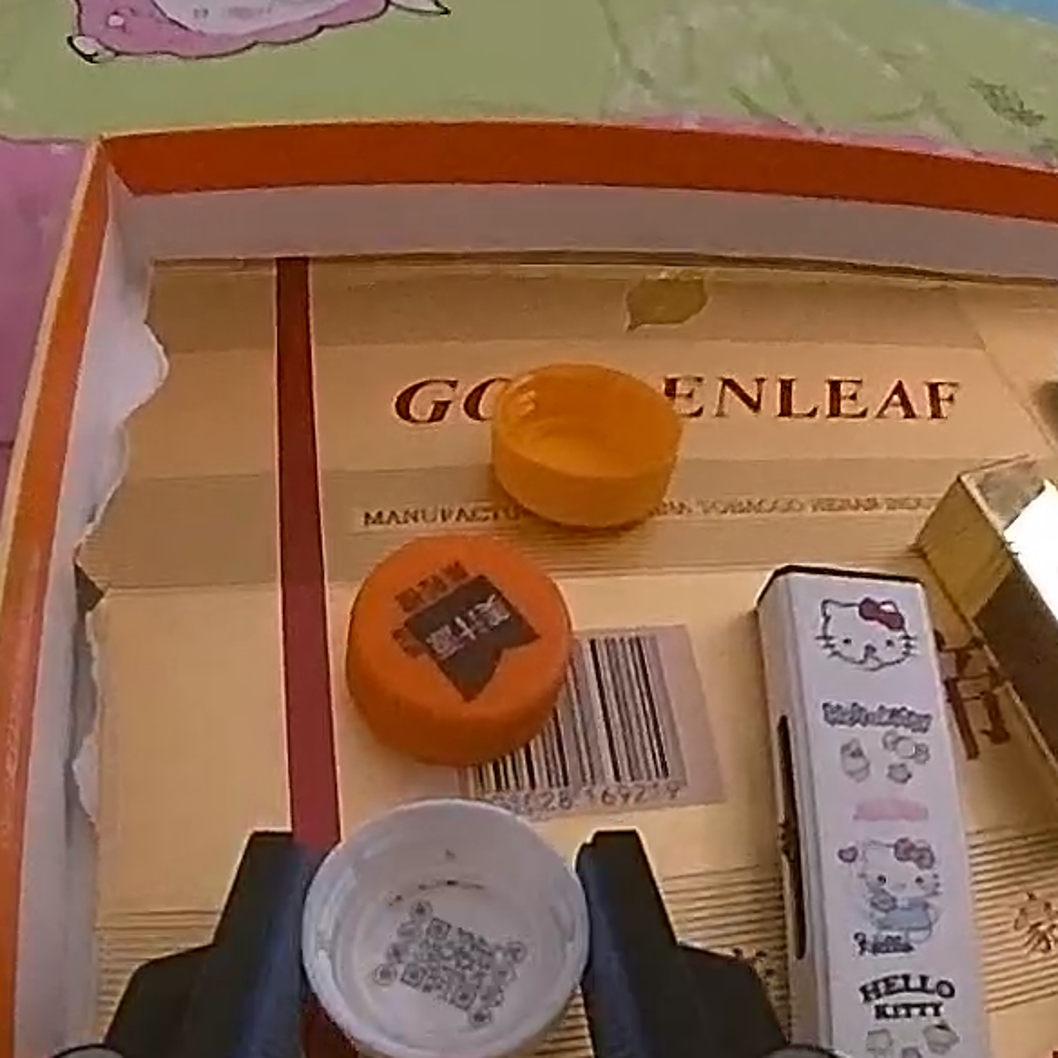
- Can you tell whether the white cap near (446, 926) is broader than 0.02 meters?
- Yes.
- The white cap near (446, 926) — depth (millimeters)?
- About 116 millimeters.
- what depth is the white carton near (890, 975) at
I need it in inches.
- It's roughly 4.9 inches from the lens.
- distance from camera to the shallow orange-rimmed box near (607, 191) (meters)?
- Close to 0.212 meters.
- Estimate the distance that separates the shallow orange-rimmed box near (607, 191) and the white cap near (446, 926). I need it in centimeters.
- 15.3 centimeters
